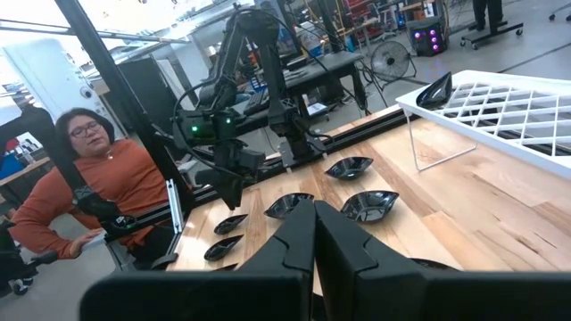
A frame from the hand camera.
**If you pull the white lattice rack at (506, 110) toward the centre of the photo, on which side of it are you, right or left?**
Left

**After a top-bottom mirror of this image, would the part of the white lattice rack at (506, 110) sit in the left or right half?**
Right

